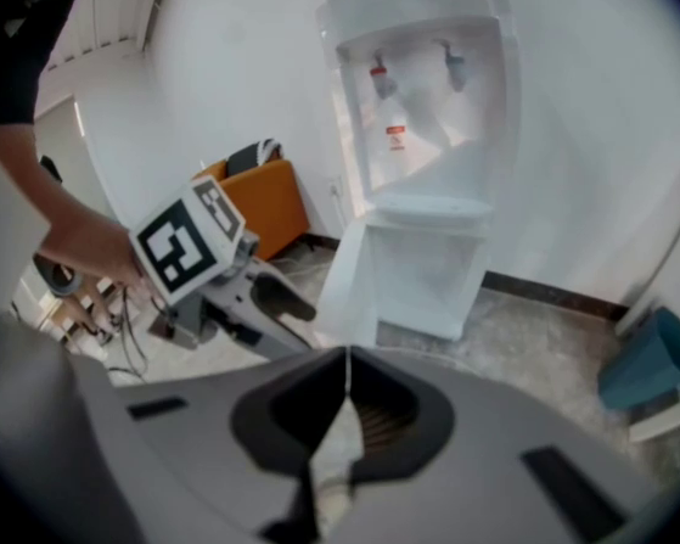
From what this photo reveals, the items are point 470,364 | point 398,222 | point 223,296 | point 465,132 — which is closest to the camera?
point 223,296

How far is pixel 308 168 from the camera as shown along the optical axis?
761mm

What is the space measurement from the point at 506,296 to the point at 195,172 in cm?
276.9

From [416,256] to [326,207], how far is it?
0.56 m

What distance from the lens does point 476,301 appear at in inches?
23.81

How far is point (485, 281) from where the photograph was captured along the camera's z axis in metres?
0.61

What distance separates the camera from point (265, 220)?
0.80m

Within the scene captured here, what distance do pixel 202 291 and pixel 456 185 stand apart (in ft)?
1.25

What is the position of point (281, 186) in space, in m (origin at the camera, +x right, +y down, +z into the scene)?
(-0.283, -0.404, 0.800)

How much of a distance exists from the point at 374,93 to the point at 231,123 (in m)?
1.11

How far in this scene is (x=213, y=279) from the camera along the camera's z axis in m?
0.13

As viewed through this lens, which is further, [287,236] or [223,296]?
[287,236]

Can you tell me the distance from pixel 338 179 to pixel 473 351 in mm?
810

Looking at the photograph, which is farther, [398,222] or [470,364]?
[470,364]

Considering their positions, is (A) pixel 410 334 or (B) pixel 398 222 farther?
(A) pixel 410 334

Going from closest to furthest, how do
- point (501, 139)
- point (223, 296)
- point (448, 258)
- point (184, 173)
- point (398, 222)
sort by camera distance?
point (223, 296) < point (501, 139) < point (398, 222) < point (448, 258) < point (184, 173)

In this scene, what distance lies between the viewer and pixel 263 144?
0.74 meters

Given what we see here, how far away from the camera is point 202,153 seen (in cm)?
124.2

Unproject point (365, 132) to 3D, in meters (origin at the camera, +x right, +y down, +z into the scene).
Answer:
(0.046, -0.262, 0.285)

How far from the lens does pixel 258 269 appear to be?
20.3 centimetres

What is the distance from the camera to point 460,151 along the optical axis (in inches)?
9.02

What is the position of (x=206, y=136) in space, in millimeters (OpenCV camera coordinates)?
(-1088, -1054, 1054)

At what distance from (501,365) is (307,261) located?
0.99 metres
